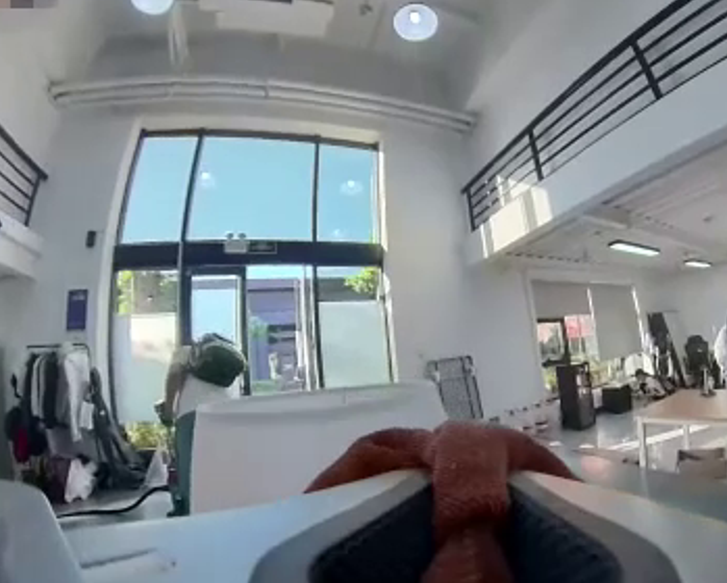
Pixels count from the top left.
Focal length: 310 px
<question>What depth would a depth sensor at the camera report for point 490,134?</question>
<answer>around 3.85 m</answer>
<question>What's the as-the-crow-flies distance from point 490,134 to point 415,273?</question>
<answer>around 2.19 m</answer>
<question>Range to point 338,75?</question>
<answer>around 4.25 m</answer>
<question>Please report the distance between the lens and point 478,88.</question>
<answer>around 3.82 m</answer>
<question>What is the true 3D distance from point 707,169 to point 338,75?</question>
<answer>around 4.64 m</answer>
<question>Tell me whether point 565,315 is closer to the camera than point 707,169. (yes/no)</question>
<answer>no</answer>
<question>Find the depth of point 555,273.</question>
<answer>around 4.41 m</answer>
